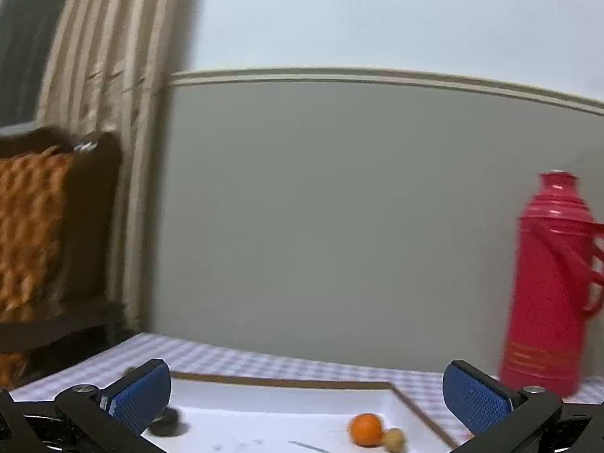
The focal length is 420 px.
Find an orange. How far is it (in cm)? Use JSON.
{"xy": [365, 429], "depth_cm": 41.6}
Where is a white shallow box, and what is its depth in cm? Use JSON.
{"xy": [257, 424], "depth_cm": 45.1}
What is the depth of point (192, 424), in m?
0.43
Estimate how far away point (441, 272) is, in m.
0.75
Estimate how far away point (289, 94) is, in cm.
79.3
